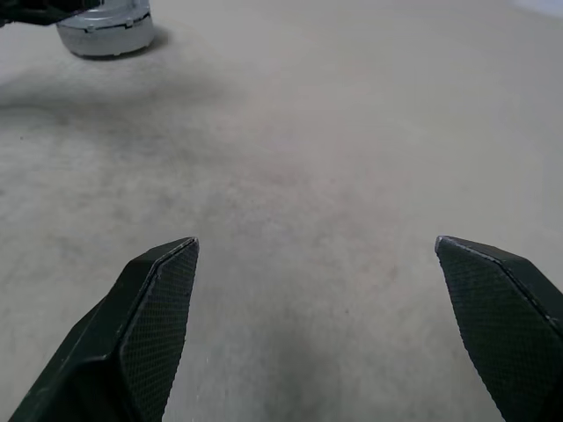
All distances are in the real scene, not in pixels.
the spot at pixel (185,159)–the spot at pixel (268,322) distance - 4.8 inches
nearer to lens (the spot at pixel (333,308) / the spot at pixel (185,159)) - the spot at pixel (333,308)
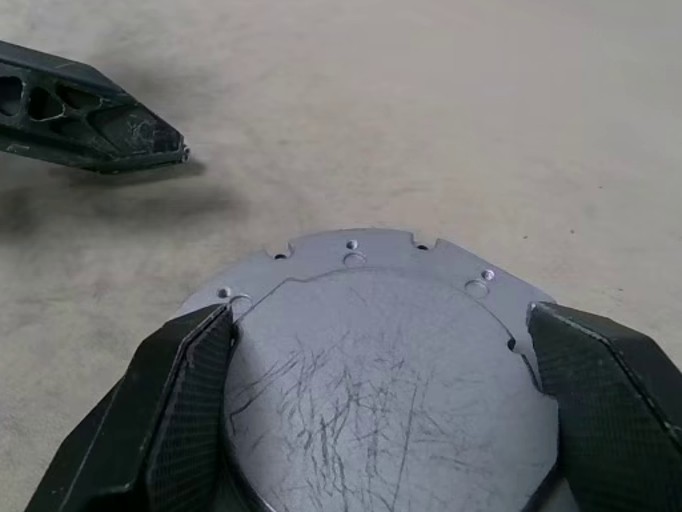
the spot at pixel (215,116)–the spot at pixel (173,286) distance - 3.5 inches
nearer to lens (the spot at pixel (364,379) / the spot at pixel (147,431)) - the spot at pixel (147,431)
